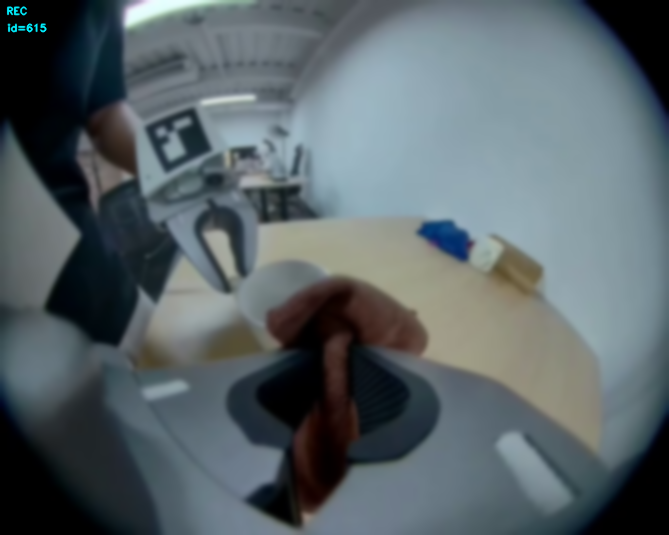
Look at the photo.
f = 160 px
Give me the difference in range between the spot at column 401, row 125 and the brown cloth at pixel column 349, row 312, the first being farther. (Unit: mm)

approx. 626 mm

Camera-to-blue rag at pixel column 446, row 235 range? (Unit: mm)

approx. 451 mm

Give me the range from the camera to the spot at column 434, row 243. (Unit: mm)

approx. 474 mm

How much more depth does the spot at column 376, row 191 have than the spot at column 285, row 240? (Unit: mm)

approx. 712 mm

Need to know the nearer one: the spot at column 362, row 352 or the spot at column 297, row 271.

the spot at column 362, row 352

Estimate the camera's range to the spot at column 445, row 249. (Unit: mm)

approx. 445 mm

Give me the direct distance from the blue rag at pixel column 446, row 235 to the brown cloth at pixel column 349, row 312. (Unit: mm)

approx. 515 mm

